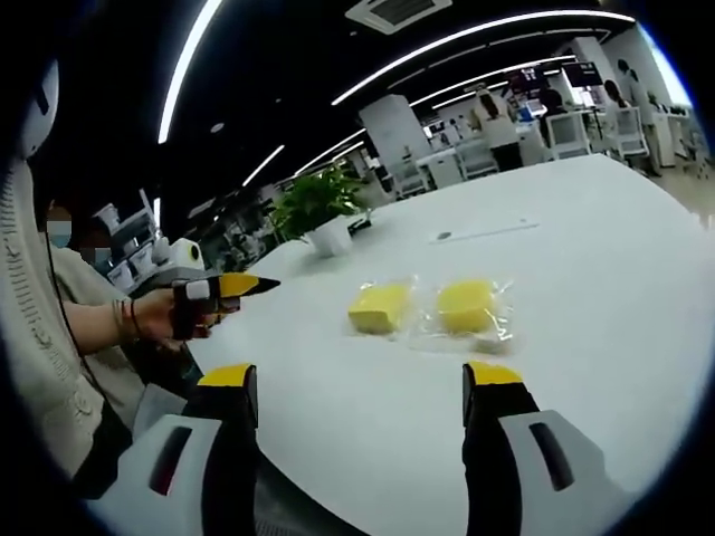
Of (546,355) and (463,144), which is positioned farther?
(463,144)

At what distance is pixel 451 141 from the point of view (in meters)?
4.710

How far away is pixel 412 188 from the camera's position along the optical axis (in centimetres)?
335.2

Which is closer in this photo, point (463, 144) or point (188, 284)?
point (188, 284)

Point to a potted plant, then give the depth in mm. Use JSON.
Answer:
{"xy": [318, 212], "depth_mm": 814}

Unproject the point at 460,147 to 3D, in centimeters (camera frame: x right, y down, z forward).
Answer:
(133.9, -153.4, 262.7)

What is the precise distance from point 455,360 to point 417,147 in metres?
5.622

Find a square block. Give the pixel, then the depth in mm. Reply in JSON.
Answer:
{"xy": [377, 308], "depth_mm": 371}

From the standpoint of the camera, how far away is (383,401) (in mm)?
252

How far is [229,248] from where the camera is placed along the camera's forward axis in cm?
531.6

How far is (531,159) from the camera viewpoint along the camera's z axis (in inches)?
81.70

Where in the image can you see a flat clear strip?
(492,232)

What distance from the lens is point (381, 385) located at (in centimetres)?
27.7

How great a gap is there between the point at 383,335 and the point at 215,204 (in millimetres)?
6258

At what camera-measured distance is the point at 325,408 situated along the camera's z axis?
0.278 metres

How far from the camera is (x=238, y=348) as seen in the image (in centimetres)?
56.5

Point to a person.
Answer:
(45,335)

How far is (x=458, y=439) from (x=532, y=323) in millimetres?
168

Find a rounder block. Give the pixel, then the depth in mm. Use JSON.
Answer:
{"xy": [467, 304], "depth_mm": 279}

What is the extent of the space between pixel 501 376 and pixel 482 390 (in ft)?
0.043

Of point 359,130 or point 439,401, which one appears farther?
point 359,130

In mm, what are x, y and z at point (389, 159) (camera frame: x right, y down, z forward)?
(719, -2492, 5159)
